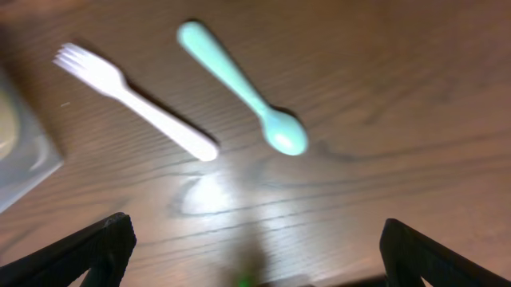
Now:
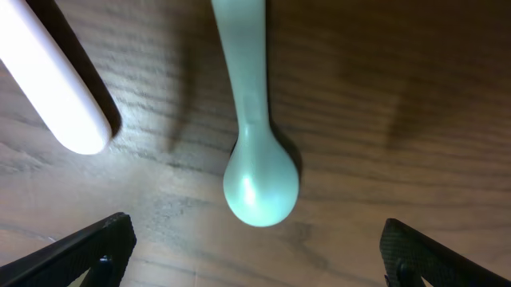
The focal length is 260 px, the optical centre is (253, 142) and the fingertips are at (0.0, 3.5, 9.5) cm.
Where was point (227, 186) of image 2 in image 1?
[271, 142]
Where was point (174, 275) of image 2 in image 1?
[281, 205]
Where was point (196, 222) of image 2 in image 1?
[272, 169]
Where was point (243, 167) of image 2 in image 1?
[271, 130]
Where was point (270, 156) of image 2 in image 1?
[278, 119]
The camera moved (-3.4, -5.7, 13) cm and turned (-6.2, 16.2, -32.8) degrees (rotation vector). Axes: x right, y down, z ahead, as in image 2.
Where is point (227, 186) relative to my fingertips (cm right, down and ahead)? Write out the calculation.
Match in image 1: (271, 142)
Lens distortion: small
With the camera's turn undone = (271, 142) rotated by (6.2, -16.2, 32.8) degrees = (206, 104)
Disparity in y = 104 - 186 = -82 px
Pixels from centre = 104 - 142 = -38 px
Depth = (focal length · move down - pixels from centre · move ahead) / disparity = (260 · (-5.7) - (-38) · 13) / (-82) = (-1482 - (-494)) / (-82) = -988 / (-82) = 12.0 cm
Right of the camera = (x - centre x) · depth / focal length = (227 - 253) · 12.0 / 260 = -1.2 cm
Down from the camera = (y - centre y) · depth / focal length = (186 - 142) · 12.0 / 260 = 2.0 cm
Offset = (right, down, depth) - fingertips = (-1.2, 2.0, 12.0) - (0.0, 3.5, 9.5) = (-1.2, -1.5, 2.5) cm
Between the fingers? no
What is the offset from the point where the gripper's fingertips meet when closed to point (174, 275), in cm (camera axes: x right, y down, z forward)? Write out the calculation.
Match in image 1: (281, 205)
Lens distortion: small
With the camera's turn undone = (281, 205) rotated by (6.2, -16.2, 32.8) degrees = (180, 163)
Disparity in y = 163 - 275 = -112 px
Pixels from centre = 163 - 142 = 21 px
Depth = (focal length · move down - pixels from centre · move ahead) / disparity = (260 · (-5.7) - 21 · 13) / (-112) = (-1482 - 273) / (-112) = -1755 / (-112) = 15.7 cm
Right of the camera = (x - centre x) · depth / focal length = (174 - 253) · 15.7 / 260 = -4.8 cm
Down from the camera = (y - centre y) · depth / focal length = (275 - 142) · 15.7 / 260 = 8.0 cm
Offset = (right, down, depth) - fingertips = (-4.8, 8.0, 15.7) - (0.0, 3.5, 9.5) = (-4.8, 4.5, 6.2) cm
Between the fingers? no
